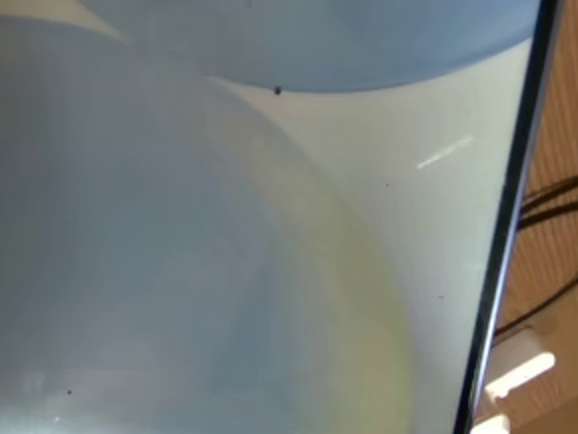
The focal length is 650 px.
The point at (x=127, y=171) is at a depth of 0.067 metres.
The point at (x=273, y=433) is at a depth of 0.079 metres.
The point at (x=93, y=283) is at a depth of 0.069 metres.
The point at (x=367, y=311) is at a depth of 0.075 metres.
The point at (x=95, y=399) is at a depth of 0.075 metres.
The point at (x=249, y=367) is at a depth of 0.075 metres.
